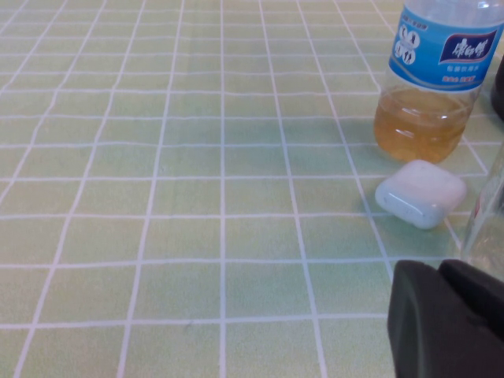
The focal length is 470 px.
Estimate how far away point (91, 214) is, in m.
0.307
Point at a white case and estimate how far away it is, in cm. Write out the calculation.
Location: (420, 193)
Opposite edges: (389, 177), (452, 209)
Apparent size = sqrt((452 - 389)^2 + (209 - 177)^2) = 71 px
True size ≈ 4.3 cm
Distance from the camera = focal length * true size / apparent size = 470 * 4.3 / 71 = 28.5 cm
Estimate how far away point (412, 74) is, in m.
0.312
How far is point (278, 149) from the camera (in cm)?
36.6
